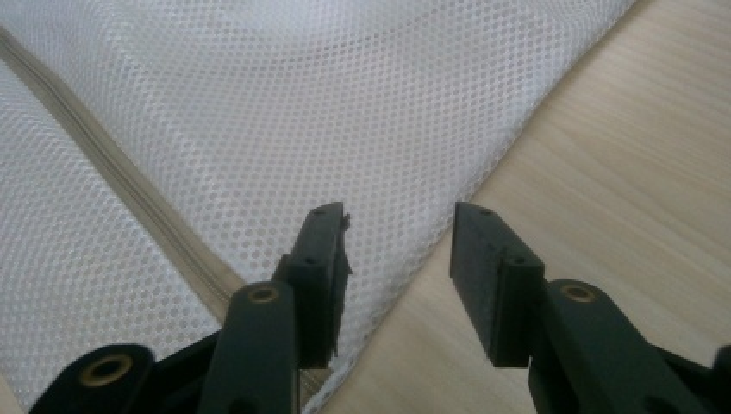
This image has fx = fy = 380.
depth from camera for the spot at column 547, row 106
=> Maybe 181 millimeters.
Which is closest to the camera between the spot at column 661, row 299 and the spot at column 87, row 104?
=> It's the spot at column 661, row 299.
How long would a straight line from the spot at column 581, row 323 to the spot at column 547, row 106 be?
=> Looks like 147 millimeters.
What's the distance to the spot at column 397, row 268 from the camera position?
=> About 150 millimeters from the camera.
